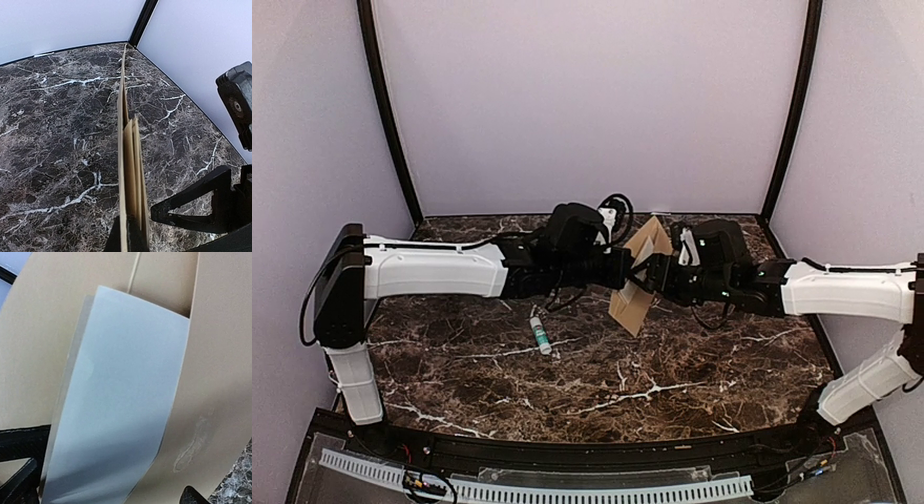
- i need the depth for pixel (26, 293)
- The picture puts pixel (26, 293) at a depth of 5.9 cm.
- What distance is pixel (175, 322) from the camera at?
- Pixel (175, 322) sits 7.3 cm from the camera.
- Compute the depth of pixel (61, 398) in camera coordinates.
- The estimated depth of pixel (61, 398) from the camera is 7.3 cm.
- What's the z-distance of the pale letter at (115, 405) from the camera?
- The estimated depth of the pale letter at (115, 405) from the camera is 7.8 cm.
- At what distance from the camera does pixel (76, 305) appear?
- In this image, the depth of pixel (76, 305) is roughly 6.5 cm.
- i need the depth for pixel (76, 498)
- Relative to the camera, pixel (76, 498) sits at a depth of 9.3 cm.
